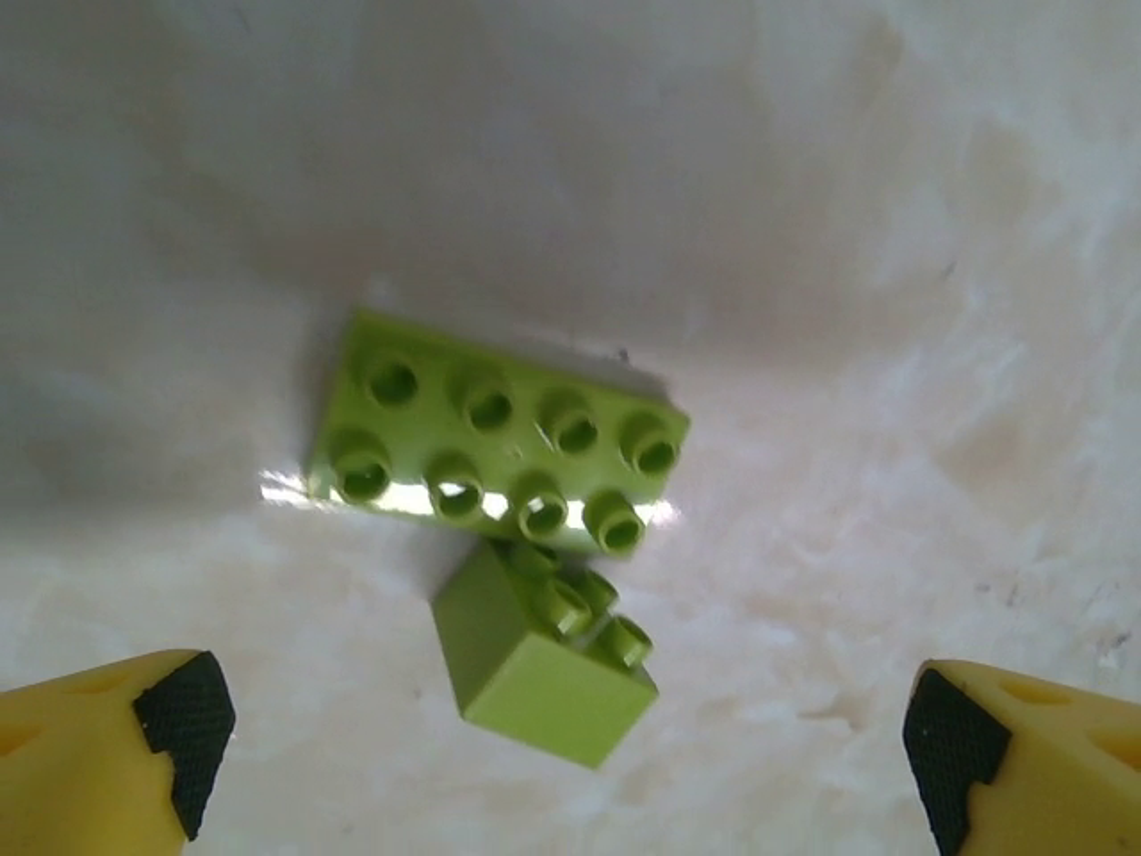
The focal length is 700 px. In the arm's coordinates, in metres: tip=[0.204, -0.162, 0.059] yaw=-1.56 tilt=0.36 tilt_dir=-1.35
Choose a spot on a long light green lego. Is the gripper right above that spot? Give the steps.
Long light green lego: pixel (446, 428)
Where the gripper would land: (505, 578)
Error right in the image ≈ -0.006 m
Error up in the image ≈ 0.024 m
Image right, in the arm's axes = (cos(yaw), sin(yaw)) = (cos(-1.56), sin(-1.56)) = (0.011, -1.000)
Image up, in the arm's axes = (-sin(yaw), cos(yaw)) = (1.000, 0.011)
Move = error right · image right + error up · image up = -0.006 · (0.011, -1.000) + 0.024 · (1.000, 0.011) = (0.024, 0.006) m
Goal = tip + move = (0.204, -0.162) + (0.024, 0.006) = (0.228, -0.156) m
Distance to move = √(0.024² + 0.006²) = 0.025 m
Lined up (within 0.02 m)? 0.025 ≥ 0.02, so no
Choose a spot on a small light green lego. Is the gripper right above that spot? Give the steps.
Small light green lego: pixel (544, 667)
Where the gripper would land: (505, 578)
Error right in the image ≈ 0.004 m
Error up in the image ≈ -0.011 m
Image right, in the arm's axes = (cos(yaw), sin(yaw)) = (cos(-1.56), sin(-1.56)) = (0.011, -1.000)
Image up, in the arm's axes = (-sin(yaw), cos(yaw)) = (1.000, 0.011)
Move = error right · image right + error up · image up = 0.004 · (0.011, -1.000) + (-0.011) · (1.000, 0.011) = (-0.011, -0.004) m
Goal = tip + move = (0.204, -0.162) + (-0.011, -0.004) = (0.193, -0.166) m
Distance to move = √((-0.011)² + (-0.004)²) = 0.012 m
Lined up (within 0.02 m)? 0.012 < 0.02, so yes
